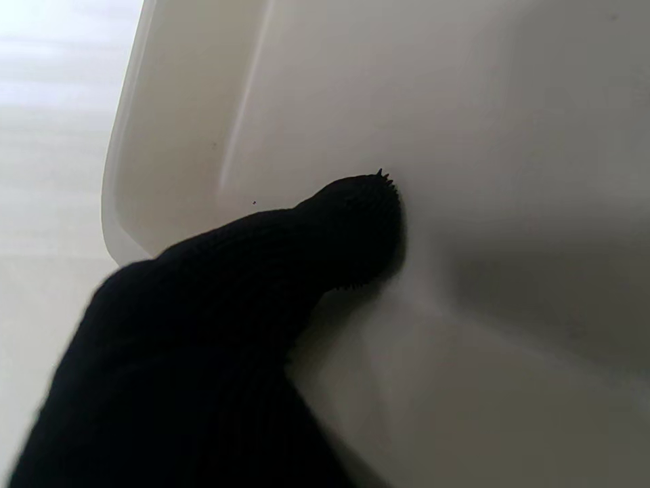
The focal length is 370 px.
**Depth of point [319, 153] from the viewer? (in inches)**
5.0 inches

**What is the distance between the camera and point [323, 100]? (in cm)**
12.6 centimeters

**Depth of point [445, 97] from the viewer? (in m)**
0.097 meters

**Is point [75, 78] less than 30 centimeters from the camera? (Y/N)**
Y

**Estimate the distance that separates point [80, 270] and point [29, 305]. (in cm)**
3.6 centimeters

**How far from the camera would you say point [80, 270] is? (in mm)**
201 millimeters

